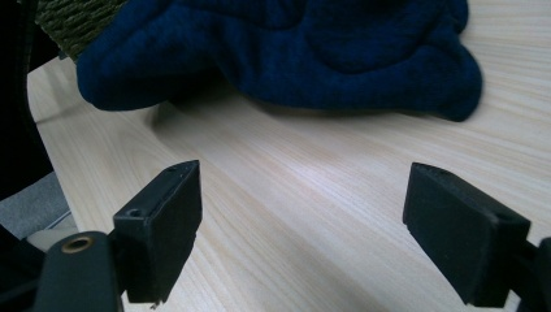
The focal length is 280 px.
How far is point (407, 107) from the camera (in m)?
0.195
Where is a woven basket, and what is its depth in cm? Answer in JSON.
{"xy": [73, 20], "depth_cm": 30.4}
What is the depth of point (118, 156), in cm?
26.3
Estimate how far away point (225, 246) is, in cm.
17.3
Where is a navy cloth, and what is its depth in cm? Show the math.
Pixel: (324, 55)
Edges: (78, 60), (473, 60)
Span in the image = 473 − 78 = 395 px
True span ≈ 29.3 cm
Depth = focal length × true span ÷ span in the image = 280 × 29.3 ÷ 395 = 20.8 cm
